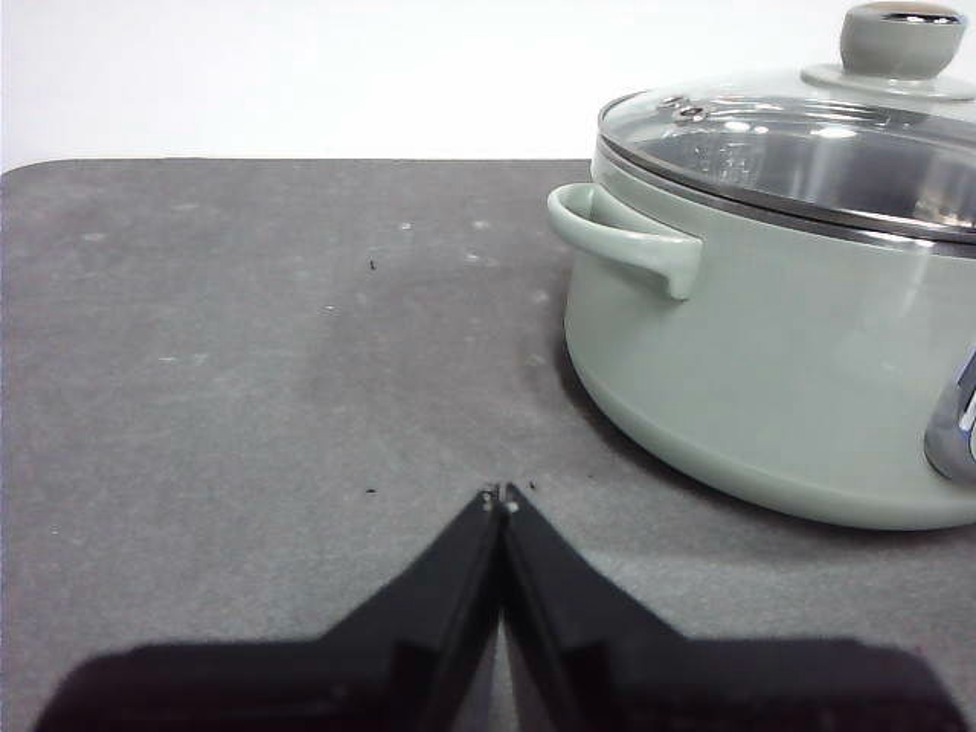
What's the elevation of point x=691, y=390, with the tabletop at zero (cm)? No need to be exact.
Point x=691, y=390 is 6 centimeters above the tabletop.
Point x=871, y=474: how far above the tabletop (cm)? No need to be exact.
Point x=871, y=474 is 5 centimeters above the tabletop.
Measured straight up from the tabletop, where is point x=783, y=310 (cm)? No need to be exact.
Point x=783, y=310 is 10 centimeters above the tabletop.
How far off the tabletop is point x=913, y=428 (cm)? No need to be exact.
Relative to the tabletop, the height of point x=913, y=428 is 7 centimeters.
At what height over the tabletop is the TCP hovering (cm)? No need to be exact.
The fingertips are 12 centimeters off the tabletop.
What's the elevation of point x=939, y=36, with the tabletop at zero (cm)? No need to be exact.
Point x=939, y=36 is 18 centimeters above the tabletop.
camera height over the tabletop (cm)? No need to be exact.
The camera is 21 centimeters above the tabletop.
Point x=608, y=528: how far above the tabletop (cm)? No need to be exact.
Relative to the tabletop, the height of point x=608, y=528 is 0 centimeters.
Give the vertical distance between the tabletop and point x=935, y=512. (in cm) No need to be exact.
Relative to the tabletop, the height of point x=935, y=512 is 3 centimeters.
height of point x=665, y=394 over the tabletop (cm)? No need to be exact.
Relative to the tabletop, the height of point x=665, y=394 is 5 centimeters.
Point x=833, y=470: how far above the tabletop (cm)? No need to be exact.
Relative to the tabletop, the height of point x=833, y=470 is 4 centimeters.
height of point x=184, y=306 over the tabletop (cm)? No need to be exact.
Point x=184, y=306 is 0 centimeters above the tabletop.
